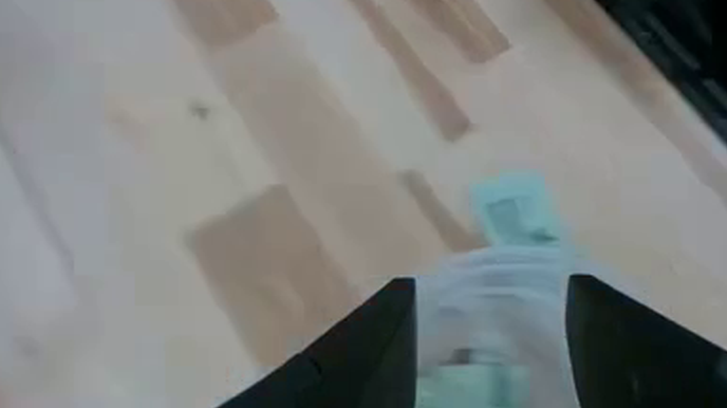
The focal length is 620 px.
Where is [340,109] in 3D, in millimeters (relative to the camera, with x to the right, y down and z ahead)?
(-9, -43, 283)

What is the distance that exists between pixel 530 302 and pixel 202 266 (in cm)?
13.5

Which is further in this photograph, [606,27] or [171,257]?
[606,27]

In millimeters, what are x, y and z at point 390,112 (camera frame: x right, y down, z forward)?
(13, -42, 282)

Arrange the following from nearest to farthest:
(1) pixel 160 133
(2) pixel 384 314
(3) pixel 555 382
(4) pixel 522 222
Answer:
(2) pixel 384 314, (3) pixel 555 382, (4) pixel 522 222, (1) pixel 160 133

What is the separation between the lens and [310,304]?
25.2 cm

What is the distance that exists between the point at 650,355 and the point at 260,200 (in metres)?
0.213

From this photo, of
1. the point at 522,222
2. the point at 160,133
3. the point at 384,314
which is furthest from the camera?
the point at 160,133

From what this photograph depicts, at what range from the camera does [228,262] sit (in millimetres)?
260

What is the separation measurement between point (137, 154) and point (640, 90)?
0.233 m

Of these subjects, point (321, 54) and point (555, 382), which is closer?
point (555, 382)

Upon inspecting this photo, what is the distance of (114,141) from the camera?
28.1 centimetres

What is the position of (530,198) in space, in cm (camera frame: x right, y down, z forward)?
(7.4, -0.3, 26.5)

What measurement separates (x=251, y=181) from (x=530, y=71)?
0.458ft

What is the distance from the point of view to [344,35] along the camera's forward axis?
29.8 centimetres

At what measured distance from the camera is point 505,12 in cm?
30.1

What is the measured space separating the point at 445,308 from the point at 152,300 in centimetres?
11.6

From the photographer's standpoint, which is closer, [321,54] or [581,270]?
[581,270]

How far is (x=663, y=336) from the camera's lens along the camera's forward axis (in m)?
0.075

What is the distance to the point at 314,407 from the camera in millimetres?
63

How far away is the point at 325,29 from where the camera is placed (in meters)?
0.299

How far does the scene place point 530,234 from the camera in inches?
10.19

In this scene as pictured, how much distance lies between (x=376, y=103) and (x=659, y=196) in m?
0.136
